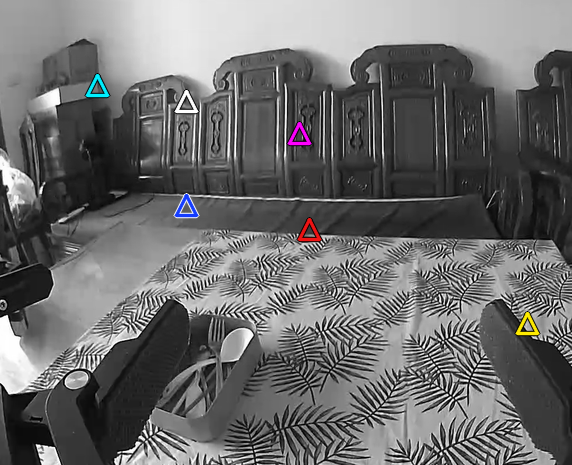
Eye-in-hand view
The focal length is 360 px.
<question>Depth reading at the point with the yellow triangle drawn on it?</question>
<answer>Approx. 0.50m</answer>
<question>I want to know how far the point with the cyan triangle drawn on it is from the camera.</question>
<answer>Approx. 1.95m</answer>
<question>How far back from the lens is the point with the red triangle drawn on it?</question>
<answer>Approx. 1.24m</answer>
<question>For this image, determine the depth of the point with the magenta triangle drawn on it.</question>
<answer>Approx. 1.57m</answer>
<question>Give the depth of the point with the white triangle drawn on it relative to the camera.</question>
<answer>Approx. 1.79m</answer>
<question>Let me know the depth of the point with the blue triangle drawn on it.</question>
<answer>Approx. 1.67m</answer>
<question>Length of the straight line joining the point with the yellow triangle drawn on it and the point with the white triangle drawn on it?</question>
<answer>Approx. 1.82m</answer>
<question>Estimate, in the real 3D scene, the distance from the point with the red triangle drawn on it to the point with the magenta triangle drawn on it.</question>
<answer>Approx. 0.55m</answer>
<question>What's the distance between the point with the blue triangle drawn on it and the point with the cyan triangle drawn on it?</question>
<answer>Approx. 1.13m</answer>
